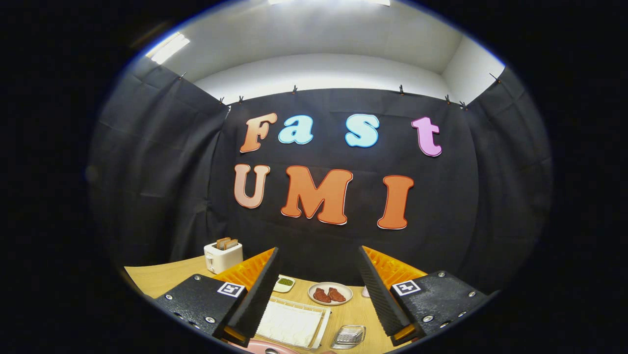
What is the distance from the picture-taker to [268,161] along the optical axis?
0.91 metres

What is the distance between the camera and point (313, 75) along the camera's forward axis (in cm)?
104.3

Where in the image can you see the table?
[147,278]

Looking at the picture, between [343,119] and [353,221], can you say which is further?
[343,119]

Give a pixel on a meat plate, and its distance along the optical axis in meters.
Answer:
(330,293), 0.530 meters

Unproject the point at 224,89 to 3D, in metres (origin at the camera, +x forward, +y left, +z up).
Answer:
(1.250, 1.034, 1.183)

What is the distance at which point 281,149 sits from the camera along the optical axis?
904 millimetres

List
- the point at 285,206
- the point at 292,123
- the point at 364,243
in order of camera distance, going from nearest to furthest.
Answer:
the point at 364,243
the point at 285,206
the point at 292,123

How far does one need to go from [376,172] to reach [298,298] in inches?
29.25

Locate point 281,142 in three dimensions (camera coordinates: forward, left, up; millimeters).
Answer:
(914, 219, 277)

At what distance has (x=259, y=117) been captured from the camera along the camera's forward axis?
1.00 meters

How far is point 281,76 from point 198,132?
0.91 m

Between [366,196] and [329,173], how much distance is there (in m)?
0.23

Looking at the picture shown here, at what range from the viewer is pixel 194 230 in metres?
0.80

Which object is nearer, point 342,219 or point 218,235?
point 342,219

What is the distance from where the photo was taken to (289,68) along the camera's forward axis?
1.13 m

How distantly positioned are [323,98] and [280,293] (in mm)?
1251

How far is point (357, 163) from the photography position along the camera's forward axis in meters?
0.78

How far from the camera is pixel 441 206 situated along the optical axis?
2.061 feet
